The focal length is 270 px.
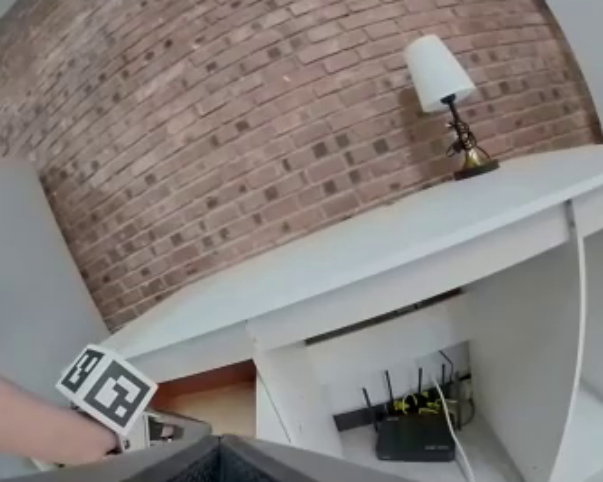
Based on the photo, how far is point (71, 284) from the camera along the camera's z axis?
774mm

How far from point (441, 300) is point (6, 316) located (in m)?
1.311

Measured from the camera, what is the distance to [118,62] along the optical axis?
2.762 ft

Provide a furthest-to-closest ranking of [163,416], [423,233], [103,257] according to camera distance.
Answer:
[103,257] → [423,233] → [163,416]

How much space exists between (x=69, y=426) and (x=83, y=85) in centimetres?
125.5

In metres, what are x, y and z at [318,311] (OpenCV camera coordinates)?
(0.026, 0.096, 0.378)

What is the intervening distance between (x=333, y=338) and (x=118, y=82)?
1204 mm

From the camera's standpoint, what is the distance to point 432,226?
377 mm

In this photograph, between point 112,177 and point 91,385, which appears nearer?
point 91,385

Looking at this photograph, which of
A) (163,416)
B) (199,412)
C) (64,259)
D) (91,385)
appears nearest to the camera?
(91,385)

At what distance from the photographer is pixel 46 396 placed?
476 mm

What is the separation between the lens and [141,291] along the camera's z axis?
3.041 feet

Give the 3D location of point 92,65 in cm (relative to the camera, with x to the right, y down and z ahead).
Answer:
(-76.2, -76.3, 83.5)

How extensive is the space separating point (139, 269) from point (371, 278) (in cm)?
89.3

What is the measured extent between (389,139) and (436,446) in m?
0.959

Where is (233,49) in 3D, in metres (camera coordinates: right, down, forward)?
(-0.190, -0.666, 0.863)

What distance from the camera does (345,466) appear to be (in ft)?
0.234

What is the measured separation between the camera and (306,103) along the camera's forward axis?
0.890m

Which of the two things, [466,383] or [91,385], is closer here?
[91,385]

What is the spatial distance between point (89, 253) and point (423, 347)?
1294 millimetres

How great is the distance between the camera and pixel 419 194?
869 millimetres

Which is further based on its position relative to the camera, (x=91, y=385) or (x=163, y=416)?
(x=163, y=416)

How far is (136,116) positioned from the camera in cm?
86.6
